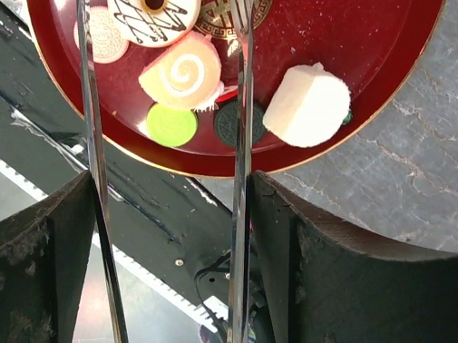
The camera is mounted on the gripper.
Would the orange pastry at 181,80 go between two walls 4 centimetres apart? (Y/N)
N
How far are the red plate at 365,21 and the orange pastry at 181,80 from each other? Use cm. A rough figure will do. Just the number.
15
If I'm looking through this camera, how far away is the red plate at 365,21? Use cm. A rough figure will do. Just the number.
28
